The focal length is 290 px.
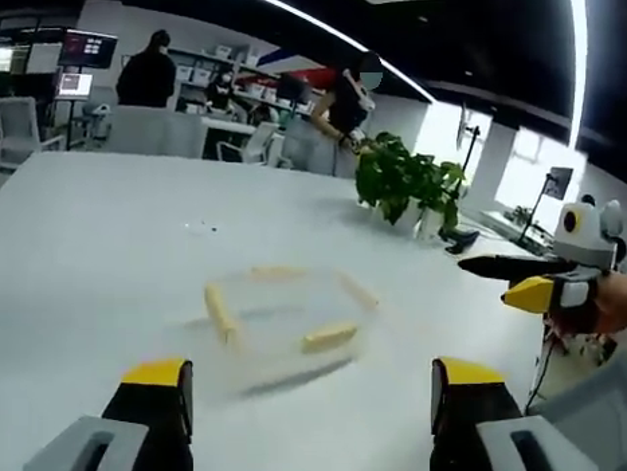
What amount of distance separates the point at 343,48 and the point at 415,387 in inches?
216.05

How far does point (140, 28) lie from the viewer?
328.1cm

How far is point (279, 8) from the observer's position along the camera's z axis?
3.52m

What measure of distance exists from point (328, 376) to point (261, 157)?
3.10 m

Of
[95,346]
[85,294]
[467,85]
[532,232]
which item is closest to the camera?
[95,346]

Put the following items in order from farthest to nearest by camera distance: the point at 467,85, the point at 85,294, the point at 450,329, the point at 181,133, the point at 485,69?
the point at 467,85 > the point at 485,69 > the point at 181,133 > the point at 450,329 > the point at 85,294

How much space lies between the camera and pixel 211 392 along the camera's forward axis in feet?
0.72

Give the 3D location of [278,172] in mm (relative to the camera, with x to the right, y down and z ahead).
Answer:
(-147, -263, 1167)

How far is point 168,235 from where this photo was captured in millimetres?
444

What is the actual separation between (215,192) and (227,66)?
5.20 metres

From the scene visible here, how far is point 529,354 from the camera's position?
38.9cm

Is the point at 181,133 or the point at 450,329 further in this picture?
the point at 181,133

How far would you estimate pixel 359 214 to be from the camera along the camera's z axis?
35.81 inches

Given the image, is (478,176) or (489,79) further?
(478,176)

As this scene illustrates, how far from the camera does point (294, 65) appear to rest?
488.5 centimetres

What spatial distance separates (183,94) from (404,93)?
450.9 cm

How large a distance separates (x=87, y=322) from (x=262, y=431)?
8.36 inches

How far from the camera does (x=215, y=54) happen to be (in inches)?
172.45

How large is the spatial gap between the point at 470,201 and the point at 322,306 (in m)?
5.39

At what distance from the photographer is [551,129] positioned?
3550mm

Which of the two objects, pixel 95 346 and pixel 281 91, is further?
pixel 281 91

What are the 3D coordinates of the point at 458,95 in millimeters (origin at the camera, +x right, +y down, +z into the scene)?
(2802, -2714, 4529)

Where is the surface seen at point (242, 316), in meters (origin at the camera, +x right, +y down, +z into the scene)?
(-0.087, 0.098, 0.331)
